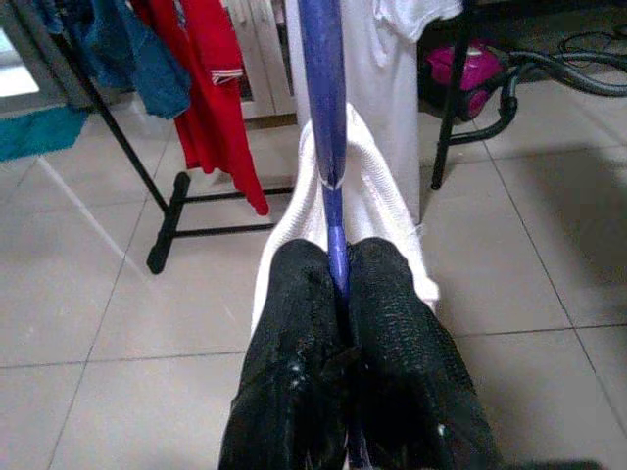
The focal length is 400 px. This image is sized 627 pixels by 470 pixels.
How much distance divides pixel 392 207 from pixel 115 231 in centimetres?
120.1

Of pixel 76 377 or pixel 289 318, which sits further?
pixel 76 377

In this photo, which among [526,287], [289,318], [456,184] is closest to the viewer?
[289,318]

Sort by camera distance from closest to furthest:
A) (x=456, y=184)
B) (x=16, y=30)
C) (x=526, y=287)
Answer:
(x=526, y=287) → (x=456, y=184) → (x=16, y=30)

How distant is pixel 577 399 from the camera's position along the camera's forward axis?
28.63 inches

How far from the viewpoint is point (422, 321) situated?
0.062m

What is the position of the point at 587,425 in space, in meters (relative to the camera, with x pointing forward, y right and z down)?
(0.699, 0.483, 0.352)

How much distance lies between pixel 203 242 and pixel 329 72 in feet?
3.462

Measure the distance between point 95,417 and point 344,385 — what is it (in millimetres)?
1000

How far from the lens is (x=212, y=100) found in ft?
2.376

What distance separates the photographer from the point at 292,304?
2.65 inches

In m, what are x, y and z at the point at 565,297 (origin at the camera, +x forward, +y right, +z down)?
(0.845, 0.539, 0.148)

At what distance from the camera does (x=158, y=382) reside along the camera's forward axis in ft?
2.824

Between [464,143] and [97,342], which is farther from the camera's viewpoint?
[464,143]

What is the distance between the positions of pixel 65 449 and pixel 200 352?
333 mm

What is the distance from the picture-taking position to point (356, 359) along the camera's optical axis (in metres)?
0.063

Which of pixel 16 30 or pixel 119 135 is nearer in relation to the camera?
pixel 119 135

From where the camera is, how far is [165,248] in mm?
1072

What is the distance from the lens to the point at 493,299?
0.863 metres

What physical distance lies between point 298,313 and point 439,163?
1.019m

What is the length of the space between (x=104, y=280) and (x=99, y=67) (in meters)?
0.558

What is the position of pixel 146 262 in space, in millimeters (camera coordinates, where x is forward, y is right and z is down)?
(1038, -455, 90)

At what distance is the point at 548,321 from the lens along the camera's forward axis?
81.9 cm
